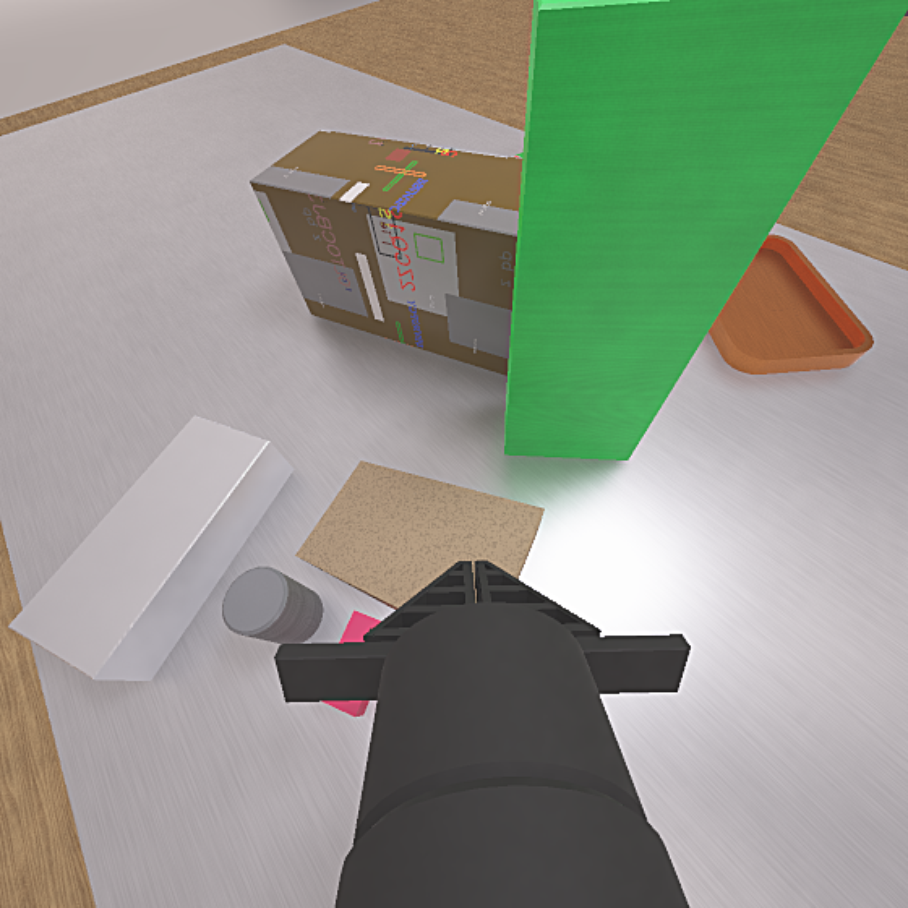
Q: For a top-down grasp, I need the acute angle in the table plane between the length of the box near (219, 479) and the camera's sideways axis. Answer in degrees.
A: 68
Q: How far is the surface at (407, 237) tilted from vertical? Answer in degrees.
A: 0
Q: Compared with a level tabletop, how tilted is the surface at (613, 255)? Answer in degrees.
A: 90
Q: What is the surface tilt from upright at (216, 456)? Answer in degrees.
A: 90
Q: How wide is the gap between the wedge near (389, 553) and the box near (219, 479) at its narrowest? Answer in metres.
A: 0.035
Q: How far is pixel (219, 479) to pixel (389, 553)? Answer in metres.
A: 0.109
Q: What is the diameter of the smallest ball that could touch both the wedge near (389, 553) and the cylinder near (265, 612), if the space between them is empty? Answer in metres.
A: 0.012
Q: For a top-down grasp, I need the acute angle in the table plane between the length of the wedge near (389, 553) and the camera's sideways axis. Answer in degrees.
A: 26
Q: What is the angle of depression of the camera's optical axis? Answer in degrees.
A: 59
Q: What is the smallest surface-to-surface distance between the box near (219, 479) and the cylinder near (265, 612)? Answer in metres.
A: 0.041
